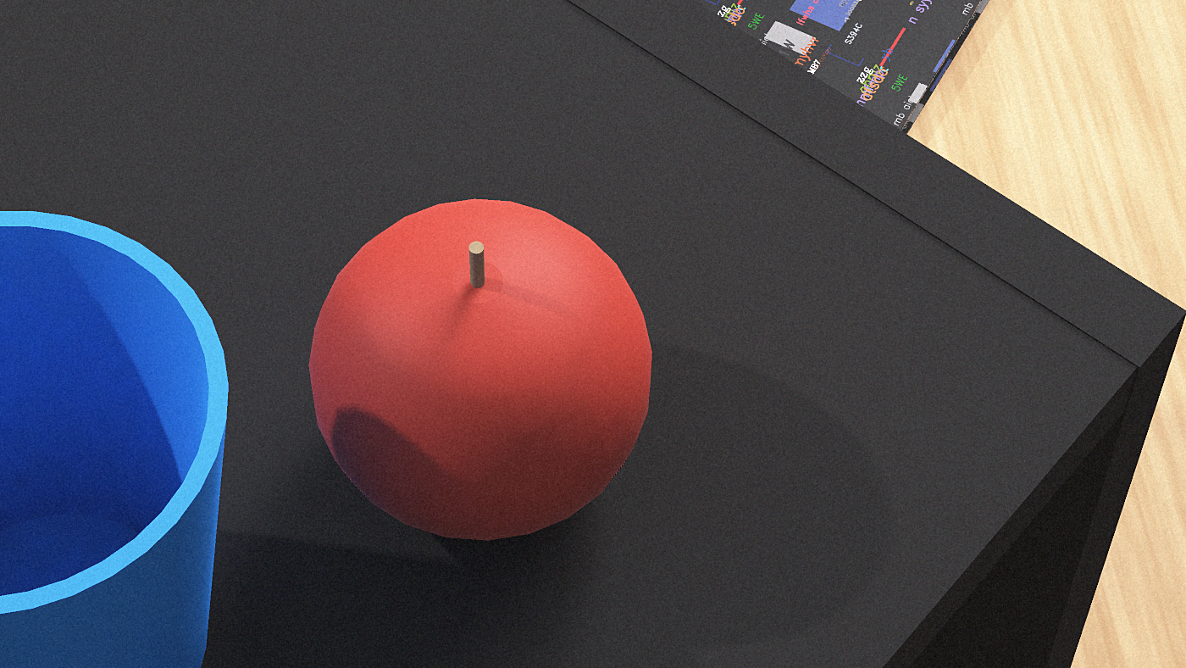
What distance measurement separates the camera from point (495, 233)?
1.641ft

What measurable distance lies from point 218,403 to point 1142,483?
50.0 centimetres

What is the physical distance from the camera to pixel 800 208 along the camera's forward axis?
57.0cm

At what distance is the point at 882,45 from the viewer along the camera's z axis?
0.975 metres

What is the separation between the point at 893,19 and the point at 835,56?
2.5cm

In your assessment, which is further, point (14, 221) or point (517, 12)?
point (517, 12)

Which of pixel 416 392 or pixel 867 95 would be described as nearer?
pixel 416 392

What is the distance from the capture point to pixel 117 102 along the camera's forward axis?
1.910 feet

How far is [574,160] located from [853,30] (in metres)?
0.418

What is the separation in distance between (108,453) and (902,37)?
516 mm

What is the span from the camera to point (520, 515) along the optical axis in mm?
501

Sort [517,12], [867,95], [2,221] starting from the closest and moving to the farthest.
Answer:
[2,221]
[517,12]
[867,95]

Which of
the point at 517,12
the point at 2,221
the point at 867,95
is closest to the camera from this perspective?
the point at 2,221

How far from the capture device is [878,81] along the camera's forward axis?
3.172 feet

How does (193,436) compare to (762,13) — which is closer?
(193,436)

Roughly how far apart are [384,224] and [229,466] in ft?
0.198

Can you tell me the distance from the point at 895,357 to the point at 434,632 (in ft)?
0.339

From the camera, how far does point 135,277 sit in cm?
47.0

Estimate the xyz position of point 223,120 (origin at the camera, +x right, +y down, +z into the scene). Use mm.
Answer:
(-73, -42, 580)

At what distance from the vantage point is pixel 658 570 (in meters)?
0.526

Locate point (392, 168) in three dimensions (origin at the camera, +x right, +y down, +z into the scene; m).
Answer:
(-0.039, -0.032, 0.574)

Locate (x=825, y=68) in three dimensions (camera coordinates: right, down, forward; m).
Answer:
(0.077, -0.088, 0.970)

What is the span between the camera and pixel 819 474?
0.538m
